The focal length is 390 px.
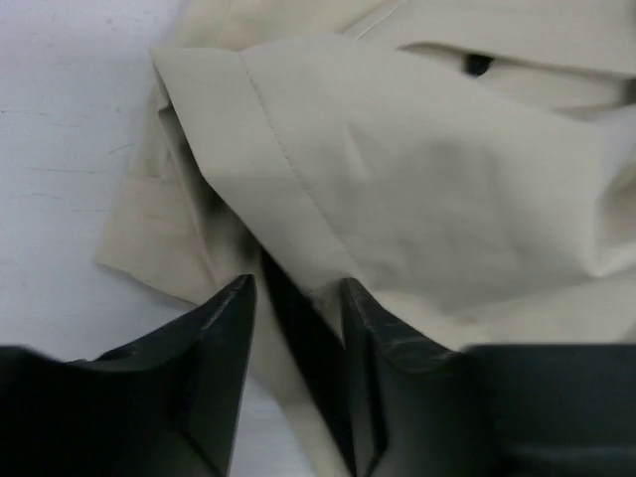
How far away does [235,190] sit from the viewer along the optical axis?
0.14 meters

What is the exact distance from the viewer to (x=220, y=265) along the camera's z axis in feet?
0.54

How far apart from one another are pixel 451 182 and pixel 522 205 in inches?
1.16

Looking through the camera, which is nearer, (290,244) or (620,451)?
(620,451)

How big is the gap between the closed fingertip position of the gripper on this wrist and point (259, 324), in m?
0.03

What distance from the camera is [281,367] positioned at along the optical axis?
0.17m

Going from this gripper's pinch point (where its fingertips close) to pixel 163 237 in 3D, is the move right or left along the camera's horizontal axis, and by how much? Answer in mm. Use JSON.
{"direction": "left", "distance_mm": 56}

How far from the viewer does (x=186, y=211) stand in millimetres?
165

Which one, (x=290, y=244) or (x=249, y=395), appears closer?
(x=290, y=244)

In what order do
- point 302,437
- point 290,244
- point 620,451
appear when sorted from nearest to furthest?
point 620,451 < point 290,244 < point 302,437

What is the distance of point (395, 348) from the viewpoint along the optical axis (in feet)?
0.27

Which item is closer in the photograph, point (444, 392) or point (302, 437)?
point (444, 392)

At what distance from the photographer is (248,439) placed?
0.563 ft

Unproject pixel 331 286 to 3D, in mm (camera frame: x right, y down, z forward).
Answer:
(8, 18, 155)

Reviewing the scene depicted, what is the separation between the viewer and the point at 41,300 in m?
0.16

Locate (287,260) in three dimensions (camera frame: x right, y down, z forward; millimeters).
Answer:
(-9, 7, 150)

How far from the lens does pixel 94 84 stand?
6.50 inches

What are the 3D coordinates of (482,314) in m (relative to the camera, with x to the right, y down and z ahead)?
(0.079, 0.033, 0.179)

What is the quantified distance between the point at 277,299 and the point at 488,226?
91 mm

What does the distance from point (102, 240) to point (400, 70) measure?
5.46 inches

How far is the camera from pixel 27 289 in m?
0.16

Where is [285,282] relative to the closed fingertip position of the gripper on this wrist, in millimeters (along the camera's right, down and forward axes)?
(-5, 1, 18)

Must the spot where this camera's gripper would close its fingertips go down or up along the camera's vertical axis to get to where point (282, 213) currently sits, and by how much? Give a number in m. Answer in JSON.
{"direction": "up", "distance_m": 0.028}

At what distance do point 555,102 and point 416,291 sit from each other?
130 mm

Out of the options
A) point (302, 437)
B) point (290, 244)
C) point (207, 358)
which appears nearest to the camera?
point (207, 358)

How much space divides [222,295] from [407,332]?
0.06m

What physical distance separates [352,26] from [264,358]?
0.512ft
